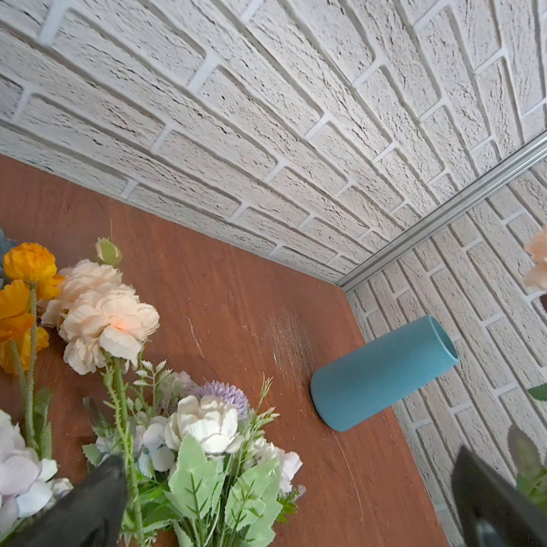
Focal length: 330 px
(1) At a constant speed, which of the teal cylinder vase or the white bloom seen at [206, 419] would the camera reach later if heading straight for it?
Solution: the teal cylinder vase
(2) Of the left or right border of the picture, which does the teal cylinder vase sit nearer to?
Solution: right
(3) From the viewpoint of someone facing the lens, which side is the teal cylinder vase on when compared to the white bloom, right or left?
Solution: left
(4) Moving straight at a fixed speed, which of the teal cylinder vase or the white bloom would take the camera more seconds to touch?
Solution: the teal cylinder vase
